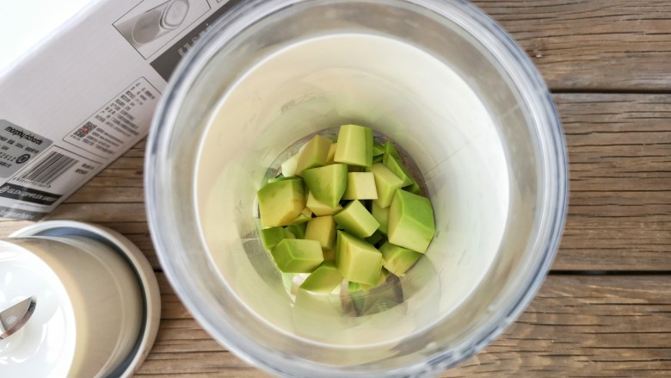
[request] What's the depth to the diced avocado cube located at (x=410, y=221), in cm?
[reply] Approx. 25.9 cm.
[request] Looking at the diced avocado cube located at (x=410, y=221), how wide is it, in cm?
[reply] Approx. 2.1 cm.
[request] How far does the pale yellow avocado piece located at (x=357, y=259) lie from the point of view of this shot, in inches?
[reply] Approx. 10.1 in.
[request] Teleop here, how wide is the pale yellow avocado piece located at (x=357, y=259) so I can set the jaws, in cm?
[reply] Approx. 1.4 cm.
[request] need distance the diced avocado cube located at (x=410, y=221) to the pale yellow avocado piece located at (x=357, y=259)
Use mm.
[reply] Approx. 22 mm.
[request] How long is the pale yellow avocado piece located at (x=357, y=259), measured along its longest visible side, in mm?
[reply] Approx. 20 mm.
